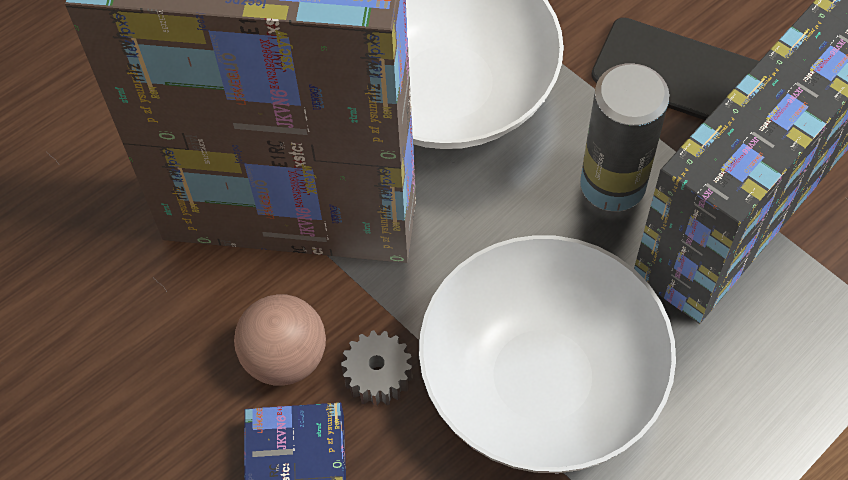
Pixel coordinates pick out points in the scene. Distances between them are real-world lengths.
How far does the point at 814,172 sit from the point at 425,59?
334 mm

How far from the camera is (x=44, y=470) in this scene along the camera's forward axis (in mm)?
960

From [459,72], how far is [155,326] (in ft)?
1.080

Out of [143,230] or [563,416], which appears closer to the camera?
[563,416]

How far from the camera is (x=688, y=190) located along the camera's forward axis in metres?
0.876

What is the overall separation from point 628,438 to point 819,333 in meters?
0.186

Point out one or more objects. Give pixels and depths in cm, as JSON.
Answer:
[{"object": "ball", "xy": [280, 339], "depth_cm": 93.5}]

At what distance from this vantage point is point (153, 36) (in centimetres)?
80.1

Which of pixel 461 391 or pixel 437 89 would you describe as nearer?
pixel 461 391

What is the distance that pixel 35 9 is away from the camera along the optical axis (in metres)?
1.157

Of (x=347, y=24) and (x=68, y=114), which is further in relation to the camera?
(x=68, y=114)

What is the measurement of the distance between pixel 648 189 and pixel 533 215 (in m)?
0.096

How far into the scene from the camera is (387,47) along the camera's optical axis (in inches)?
30.83

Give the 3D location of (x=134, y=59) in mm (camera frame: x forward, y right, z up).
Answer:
(825, -181, 113)

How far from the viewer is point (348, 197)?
949mm

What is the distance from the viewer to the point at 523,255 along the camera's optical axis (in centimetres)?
98.9

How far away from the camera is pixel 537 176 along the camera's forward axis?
106.7 centimetres

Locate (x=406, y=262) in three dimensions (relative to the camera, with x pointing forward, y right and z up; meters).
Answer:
(1.031, -0.014, -0.018)
